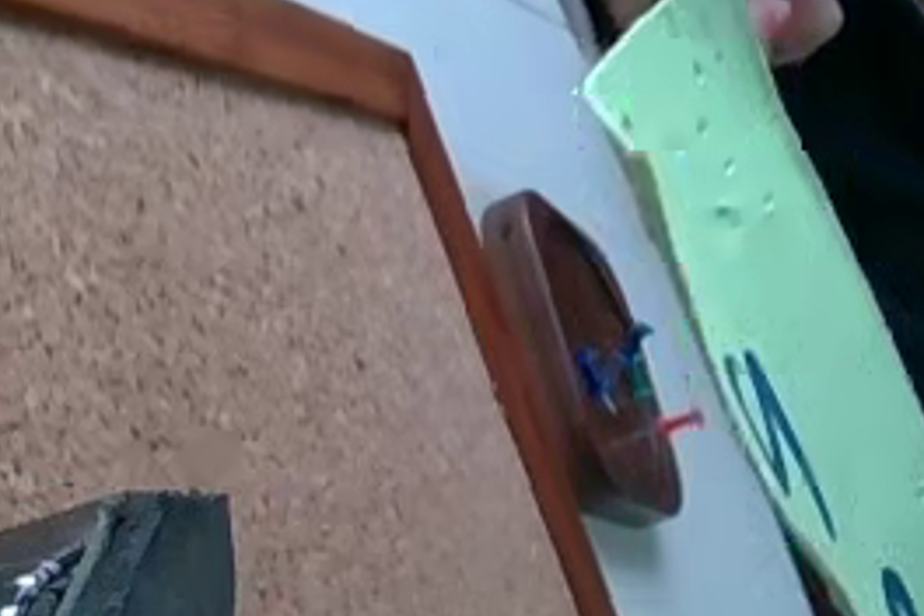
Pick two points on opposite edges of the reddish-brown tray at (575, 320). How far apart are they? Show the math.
True span ≈ 9.8 cm
Endpoints: (527, 192), (652, 523)
Span in pixels = √((652 − 527)² + (523 − 192)²) = 354 px
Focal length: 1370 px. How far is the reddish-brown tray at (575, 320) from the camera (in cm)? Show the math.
Depth = focal length × true span / span in pixels = 1370 × 9.8 / 354 = 37.9 cm
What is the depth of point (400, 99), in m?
0.30
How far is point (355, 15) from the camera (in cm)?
33.0
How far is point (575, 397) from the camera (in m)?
0.35
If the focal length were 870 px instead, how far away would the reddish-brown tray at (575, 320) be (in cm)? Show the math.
Depth = focal length × true span / span in pixels = 870 × 9.8 / 354 = 24.1 cm
